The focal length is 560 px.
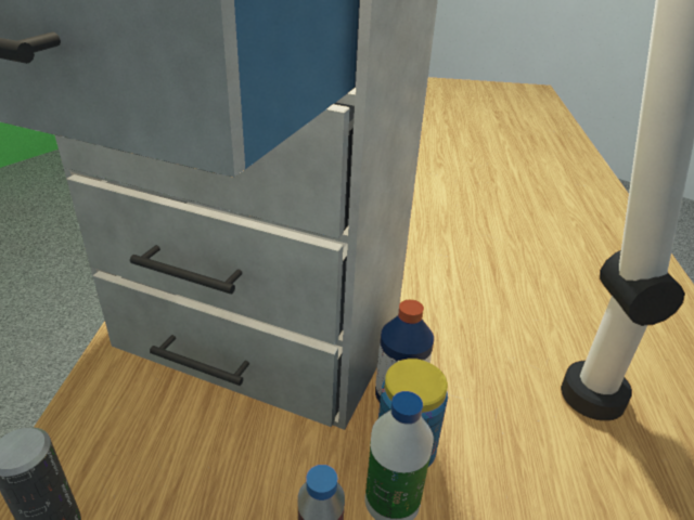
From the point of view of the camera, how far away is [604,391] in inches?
28.56

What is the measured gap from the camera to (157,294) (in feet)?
2.287

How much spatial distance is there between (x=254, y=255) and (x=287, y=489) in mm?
272

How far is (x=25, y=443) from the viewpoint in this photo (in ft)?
1.687

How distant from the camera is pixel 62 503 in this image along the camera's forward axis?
547mm

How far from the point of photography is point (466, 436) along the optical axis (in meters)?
0.707

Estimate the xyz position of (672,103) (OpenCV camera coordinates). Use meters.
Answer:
(0.294, -0.142, 0.506)

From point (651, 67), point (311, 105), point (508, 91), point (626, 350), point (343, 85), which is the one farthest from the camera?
point (508, 91)

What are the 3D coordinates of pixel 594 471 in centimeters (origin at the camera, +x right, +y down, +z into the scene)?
(29.8, 25.5, 67.2)

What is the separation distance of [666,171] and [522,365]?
1.201ft

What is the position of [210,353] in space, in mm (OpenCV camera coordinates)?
(-174, 120, 712)

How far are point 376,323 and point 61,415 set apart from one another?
41.7 centimetres

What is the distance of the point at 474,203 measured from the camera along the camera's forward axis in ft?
4.001

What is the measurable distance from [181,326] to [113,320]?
0.395ft

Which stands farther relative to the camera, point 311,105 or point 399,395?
point 399,395

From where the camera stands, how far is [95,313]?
202.5 cm

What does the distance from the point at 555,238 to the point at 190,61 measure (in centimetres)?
95.5

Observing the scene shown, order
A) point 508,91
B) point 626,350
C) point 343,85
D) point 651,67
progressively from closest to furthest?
1. point 343,85
2. point 651,67
3. point 626,350
4. point 508,91

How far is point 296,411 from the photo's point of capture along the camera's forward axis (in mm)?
705

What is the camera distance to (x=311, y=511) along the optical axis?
1.746 feet

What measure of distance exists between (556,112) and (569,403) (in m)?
1.231

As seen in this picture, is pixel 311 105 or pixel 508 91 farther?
pixel 508 91

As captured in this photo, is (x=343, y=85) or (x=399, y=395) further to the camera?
(x=399, y=395)
